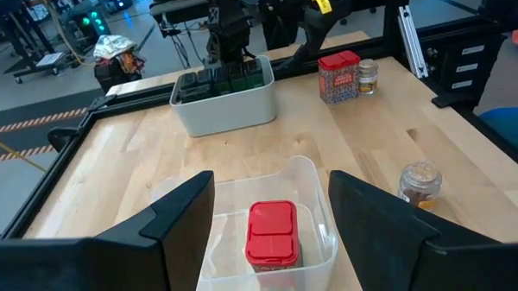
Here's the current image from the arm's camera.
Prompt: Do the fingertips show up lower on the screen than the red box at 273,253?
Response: No.

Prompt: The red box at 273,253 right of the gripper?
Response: yes

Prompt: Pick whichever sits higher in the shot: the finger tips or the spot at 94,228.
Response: The finger tips are higher in the shot.

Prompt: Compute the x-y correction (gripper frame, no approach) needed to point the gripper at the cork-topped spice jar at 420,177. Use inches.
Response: To line the gripper up with the cork-topped spice jar at 420,177 in its own frame, it should move 7.3 in right and 3.6 in down.

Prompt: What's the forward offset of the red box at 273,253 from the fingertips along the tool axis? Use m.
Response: The forward offset of the red box at 273,253 from the gripper's fingertips along the gripper's axis is 0.100 m.

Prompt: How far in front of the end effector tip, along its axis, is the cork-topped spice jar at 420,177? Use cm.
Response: Depth-wise, along the approach, the cork-topped spice jar at 420,177 lies in front of the fingers by 17.9 cm.

